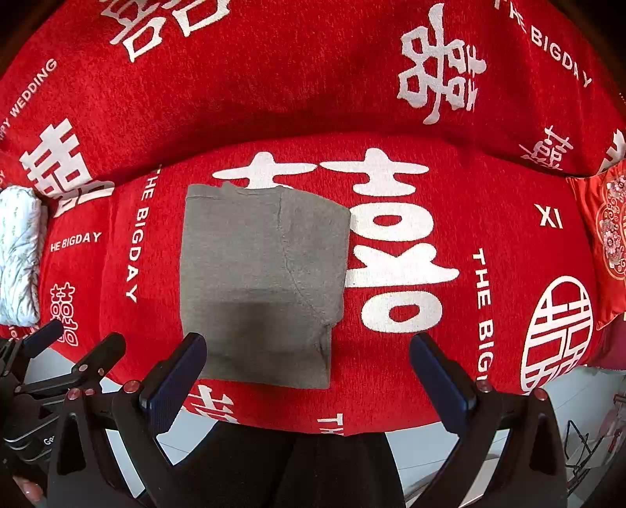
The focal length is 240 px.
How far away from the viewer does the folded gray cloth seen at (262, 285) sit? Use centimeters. 31.3 cm
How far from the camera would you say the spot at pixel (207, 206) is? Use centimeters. 35.1 cm
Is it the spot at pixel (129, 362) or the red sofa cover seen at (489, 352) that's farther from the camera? the spot at pixel (129, 362)
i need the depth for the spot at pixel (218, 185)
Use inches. 15.9 in
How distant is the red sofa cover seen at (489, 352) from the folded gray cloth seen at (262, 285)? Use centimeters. 38.7 cm
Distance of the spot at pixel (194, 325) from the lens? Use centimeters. 31.3 cm
